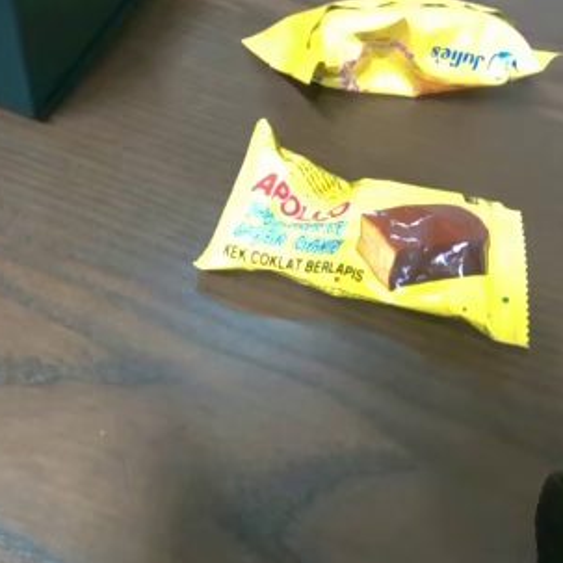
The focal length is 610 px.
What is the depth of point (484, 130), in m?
0.261
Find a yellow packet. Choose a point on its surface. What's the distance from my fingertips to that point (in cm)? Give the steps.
Where the fingertips would meet: pixel (234, 522), depth ≈ 9.5 cm
Yellow packet: pixel (417, 248), depth ≈ 19.5 cm
Forward = object depth − fingertip depth = 19.5 − 9.5 = 10.0 cm
Right of the fingertips ≈ 5.9 cm
Down from the fingertips ≈ -5.2 cm
Straight-line distance = √(forward² + right² + down²) = √(10.0² + 5.9² + (-5.2)²) = 12.7 cm
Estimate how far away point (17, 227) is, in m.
0.206
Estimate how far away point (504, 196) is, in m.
0.245
